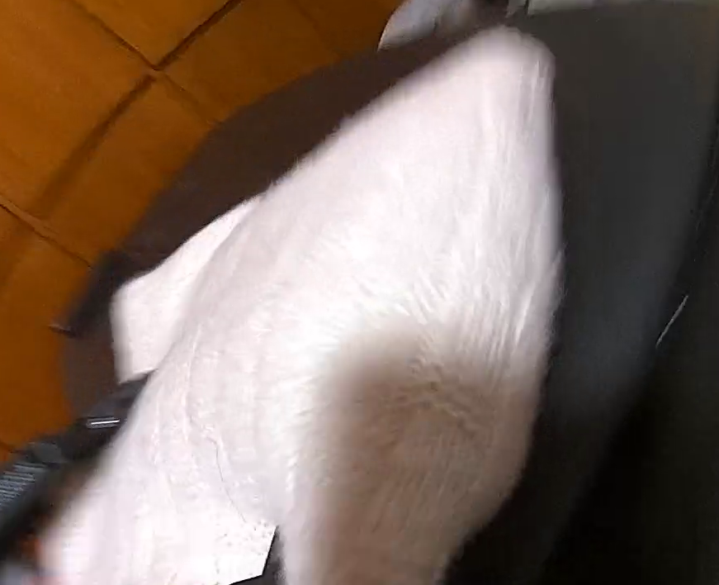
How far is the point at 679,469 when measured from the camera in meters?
0.117

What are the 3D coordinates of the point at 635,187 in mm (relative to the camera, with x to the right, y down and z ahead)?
(109, -48, 181)

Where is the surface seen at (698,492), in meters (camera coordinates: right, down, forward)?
(0.095, 0.049, 0.109)

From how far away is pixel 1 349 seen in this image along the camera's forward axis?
2.686 ft

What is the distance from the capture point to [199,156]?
0.832m

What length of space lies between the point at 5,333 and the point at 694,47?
42.53 inches

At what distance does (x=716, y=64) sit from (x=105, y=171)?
1.033 meters

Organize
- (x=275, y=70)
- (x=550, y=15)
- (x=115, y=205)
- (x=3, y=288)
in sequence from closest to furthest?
(x=550, y=15)
(x=3, y=288)
(x=115, y=205)
(x=275, y=70)

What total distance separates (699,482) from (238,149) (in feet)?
2.164

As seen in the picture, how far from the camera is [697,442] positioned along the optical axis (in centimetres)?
11.8

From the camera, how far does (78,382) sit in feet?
1.707

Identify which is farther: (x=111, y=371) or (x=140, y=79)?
(x=140, y=79)

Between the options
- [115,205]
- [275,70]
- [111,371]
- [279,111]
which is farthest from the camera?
[275,70]

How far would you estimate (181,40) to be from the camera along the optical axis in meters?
1.019

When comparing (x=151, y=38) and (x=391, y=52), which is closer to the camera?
(x=391, y=52)

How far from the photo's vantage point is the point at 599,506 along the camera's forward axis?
0.126 metres

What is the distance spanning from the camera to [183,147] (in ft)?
3.444

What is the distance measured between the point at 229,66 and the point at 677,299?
1.167 meters

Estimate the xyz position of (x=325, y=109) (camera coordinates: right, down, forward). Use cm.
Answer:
(-3.4, -19.8, 52.0)

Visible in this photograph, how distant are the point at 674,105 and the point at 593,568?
207 millimetres

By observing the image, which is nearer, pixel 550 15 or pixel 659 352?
pixel 659 352

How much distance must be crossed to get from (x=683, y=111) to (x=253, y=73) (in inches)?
44.12

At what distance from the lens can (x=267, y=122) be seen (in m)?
0.661
